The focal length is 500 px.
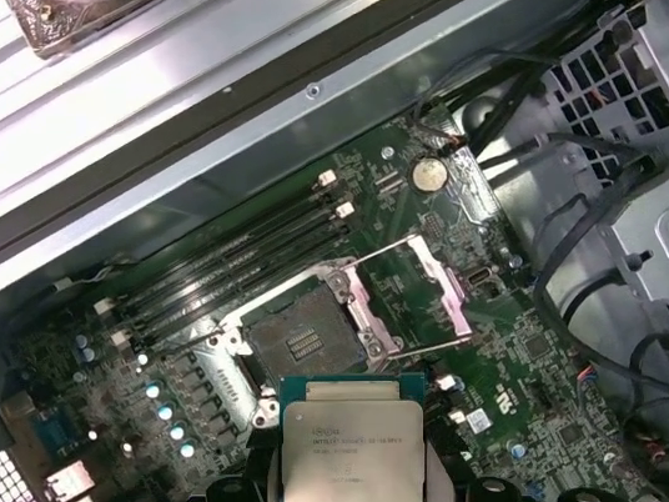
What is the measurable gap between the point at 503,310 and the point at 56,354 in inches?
10.81

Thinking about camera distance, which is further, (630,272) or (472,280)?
(472,280)

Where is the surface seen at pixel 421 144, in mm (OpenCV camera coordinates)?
(52, -64, 299)

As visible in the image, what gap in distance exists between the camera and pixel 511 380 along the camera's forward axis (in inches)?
11.92

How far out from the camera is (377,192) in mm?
299

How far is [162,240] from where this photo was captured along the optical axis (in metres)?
0.292

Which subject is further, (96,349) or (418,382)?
(96,349)

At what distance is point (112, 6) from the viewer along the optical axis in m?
0.309

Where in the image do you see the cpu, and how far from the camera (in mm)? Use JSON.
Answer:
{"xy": [353, 460], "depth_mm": 144}

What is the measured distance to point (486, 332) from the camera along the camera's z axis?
30.2 centimetres

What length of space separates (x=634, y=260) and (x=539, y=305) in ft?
0.236

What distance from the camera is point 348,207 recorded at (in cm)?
28.0

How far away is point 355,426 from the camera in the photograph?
0.475 ft

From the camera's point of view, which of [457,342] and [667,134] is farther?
[457,342]

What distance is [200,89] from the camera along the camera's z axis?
32.0 centimetres

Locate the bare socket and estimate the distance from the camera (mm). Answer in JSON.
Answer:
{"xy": [301, 341], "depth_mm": 296}

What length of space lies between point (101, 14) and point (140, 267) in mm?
163

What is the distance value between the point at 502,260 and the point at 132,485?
0.265 metres

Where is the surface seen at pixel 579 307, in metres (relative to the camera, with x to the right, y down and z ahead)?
(0.156, 0.036, 0.315)
